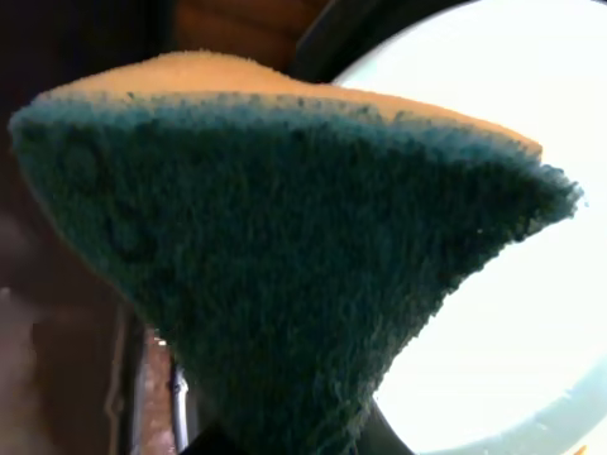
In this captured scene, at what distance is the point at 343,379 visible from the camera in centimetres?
6.1

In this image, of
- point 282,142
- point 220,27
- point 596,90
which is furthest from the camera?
point 596,90

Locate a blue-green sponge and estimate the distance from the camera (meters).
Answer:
(296,253), 0.053 meters

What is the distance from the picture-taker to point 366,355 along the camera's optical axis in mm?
60

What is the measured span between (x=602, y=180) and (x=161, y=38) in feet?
0.509

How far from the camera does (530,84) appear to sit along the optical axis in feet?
0.413

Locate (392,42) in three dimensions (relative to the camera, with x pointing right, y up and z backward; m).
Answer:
(0.023, 0.049, -0.108)

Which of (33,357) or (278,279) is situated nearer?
(278,279)

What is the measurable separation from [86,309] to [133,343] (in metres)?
0.018

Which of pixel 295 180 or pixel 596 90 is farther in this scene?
pixel 596 90

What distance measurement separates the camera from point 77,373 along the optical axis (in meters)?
0.129

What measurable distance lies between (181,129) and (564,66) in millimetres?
127

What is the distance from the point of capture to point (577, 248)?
0.520 feet

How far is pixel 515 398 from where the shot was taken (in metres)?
0.181

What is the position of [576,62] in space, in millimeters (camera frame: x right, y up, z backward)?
(82, 50, -124)

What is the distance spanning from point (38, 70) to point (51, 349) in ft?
0.267

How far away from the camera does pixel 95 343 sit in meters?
0.127

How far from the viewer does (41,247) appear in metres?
0.114
